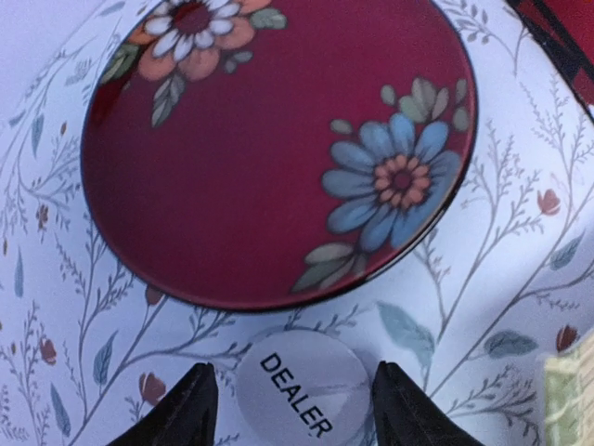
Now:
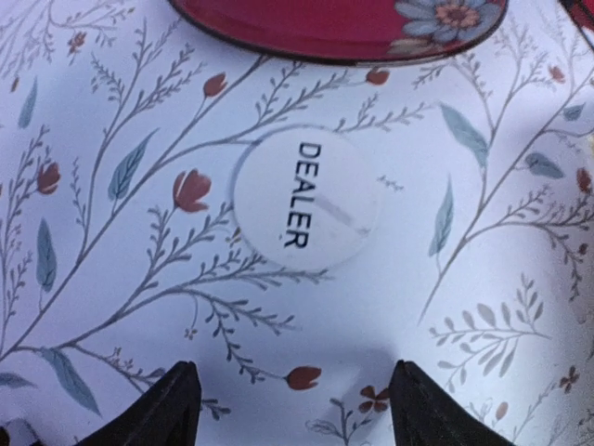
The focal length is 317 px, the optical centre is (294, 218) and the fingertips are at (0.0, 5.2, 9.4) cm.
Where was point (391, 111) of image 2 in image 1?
[320, 320]
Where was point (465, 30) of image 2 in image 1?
[405, 215]
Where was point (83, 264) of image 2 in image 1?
[88, 426]
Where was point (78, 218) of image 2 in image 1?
[77, 391]
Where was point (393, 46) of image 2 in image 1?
[310, 264]
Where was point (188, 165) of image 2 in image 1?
[146, 369]
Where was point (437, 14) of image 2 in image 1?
[377, 181]
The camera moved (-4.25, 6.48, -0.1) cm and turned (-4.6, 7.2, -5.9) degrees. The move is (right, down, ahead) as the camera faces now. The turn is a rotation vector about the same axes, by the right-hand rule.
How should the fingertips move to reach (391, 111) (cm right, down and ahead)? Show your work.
In image 1: (320, 320)
Lens distortion: small
Without the rotation = (320, 320) rotated by (4.6, -7.2, 5.9) degrees = (271, 293)
Shift in y = 293 - 111 = 182 px
Pixels from centre = 293 - 218 = 75 px
Depth = (focal length * move down - pixels from centre * move ahead) / shift = (317 * 6.48 - 75 * (-0.1)) / 182 = (2054.16 - (-7.5)) / 182 = 2061.66 / 182 = 11.3 cm
Right of the camera ~ 3.7 cm
Down from the camera ~ -4.1 cm
From the fingertips = (right, down, depth) - fingertips = (3.7, -4.1, 11.3) - (0.0, 5.2, 9.4) = (3.7, -9.3, 1.9) cm
Would closing now pinch that exact spot? no
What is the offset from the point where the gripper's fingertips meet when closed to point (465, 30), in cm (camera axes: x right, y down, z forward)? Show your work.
In image 1: (405, 215)
Lens distortion: too large to triangulate
Depth ~ 9.2 cm
Right of the camera ~ 6.4 cm
Down from the camera ~ -7.0 cm
From the fingertips = (right, down, depth) - fingertips = (6.4, -7.0, 9.2) - (0.0, 5.2, 9.4) = (6.4, -12.2, -0.2) cm
Would closing now pinch that exact spot? no
